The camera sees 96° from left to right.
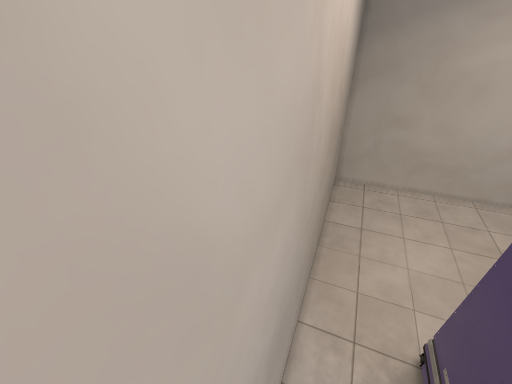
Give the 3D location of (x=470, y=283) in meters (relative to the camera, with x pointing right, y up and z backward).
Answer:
(1.334, -0.569, -1.424)

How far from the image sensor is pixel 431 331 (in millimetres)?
1212

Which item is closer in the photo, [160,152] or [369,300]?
[160,152]

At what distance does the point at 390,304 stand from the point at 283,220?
50.82 inches

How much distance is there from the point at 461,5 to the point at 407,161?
1117 millimetres

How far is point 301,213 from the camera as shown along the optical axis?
67.5 cm

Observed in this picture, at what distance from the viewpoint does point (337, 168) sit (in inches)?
94.66

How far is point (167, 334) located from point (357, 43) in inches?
83.71

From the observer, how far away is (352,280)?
148.0cm

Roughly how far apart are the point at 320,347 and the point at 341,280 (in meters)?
0.442

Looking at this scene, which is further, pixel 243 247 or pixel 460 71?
pixel 460 71

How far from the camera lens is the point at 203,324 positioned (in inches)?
8.59

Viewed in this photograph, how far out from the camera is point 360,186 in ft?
7.730

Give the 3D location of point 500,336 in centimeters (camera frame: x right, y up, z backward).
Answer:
(67.8, -40.0, -63.5)

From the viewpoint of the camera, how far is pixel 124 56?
10.0 cm

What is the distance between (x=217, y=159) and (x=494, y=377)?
97.4 cm

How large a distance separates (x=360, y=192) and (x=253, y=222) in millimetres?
2230

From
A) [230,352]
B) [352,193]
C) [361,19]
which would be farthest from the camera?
[352,193]

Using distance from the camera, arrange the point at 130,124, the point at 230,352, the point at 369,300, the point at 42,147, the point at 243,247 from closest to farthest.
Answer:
the point at 42,147, the point at 130,124, the point at 243,247, the point at 230,352, the point at 369,300

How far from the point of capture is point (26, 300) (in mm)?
83

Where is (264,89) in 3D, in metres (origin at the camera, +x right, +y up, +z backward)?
(0.009, 0.111, -0.249)

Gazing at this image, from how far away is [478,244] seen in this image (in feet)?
5.481

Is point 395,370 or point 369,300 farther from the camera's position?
point 369,300
